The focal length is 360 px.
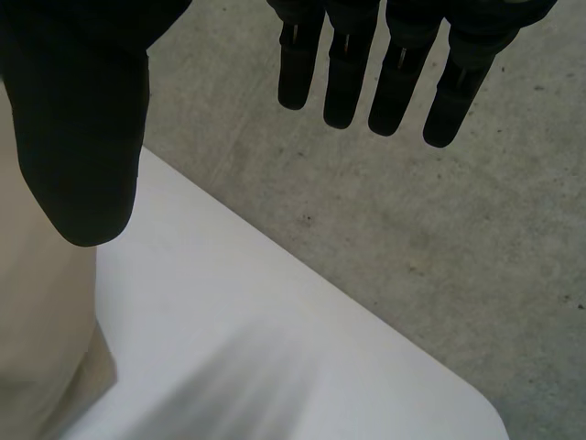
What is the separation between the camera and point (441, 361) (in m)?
0.64

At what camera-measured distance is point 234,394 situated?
0.32 metres

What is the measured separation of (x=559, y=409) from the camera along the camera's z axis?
59.1 centimetres

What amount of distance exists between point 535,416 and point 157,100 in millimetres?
910

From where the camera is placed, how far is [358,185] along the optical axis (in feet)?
2.10

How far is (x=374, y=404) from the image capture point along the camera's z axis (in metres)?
0.42

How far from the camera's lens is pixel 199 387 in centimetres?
30.6

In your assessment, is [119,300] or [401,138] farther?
[401,138]

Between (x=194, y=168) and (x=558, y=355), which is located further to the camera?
(x=194, y=168)

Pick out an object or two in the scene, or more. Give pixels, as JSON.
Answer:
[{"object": "beige garment", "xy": [37, 331]}]

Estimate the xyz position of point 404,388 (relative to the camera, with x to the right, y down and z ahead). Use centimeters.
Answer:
(15.6, 23.3, 48.8)

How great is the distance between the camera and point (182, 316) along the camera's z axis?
374mm

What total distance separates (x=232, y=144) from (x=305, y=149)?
0.15m

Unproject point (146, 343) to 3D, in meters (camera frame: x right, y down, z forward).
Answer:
(-0.128, 0.113, 0.321)

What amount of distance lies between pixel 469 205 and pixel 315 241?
0.885ft

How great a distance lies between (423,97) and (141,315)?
0.52 meters

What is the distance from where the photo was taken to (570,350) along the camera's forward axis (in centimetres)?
57.2

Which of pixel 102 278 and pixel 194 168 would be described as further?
pixel 194 168
